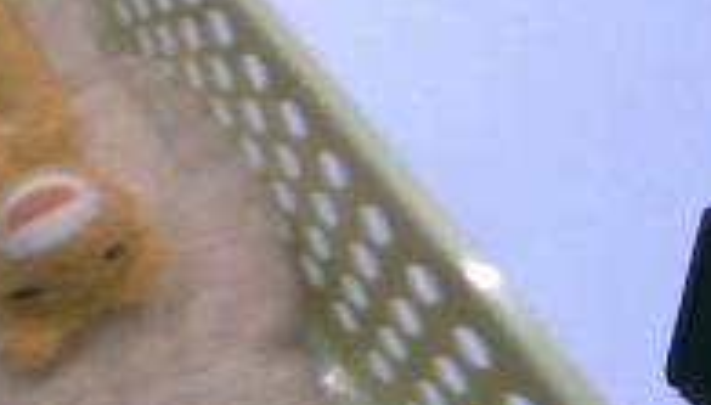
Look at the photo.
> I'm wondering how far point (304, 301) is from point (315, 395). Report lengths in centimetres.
Roughly 4.5 centimetres
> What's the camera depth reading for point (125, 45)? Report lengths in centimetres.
Roughly 25.1 centimetres
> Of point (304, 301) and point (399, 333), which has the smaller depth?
Point (399, 333)
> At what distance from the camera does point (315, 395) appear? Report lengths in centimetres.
Roughly 17.3 centimetres
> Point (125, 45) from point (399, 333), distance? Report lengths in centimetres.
Roughly 13.8 centimetres
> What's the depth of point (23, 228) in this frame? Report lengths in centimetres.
Roughly 15.6 centimetres
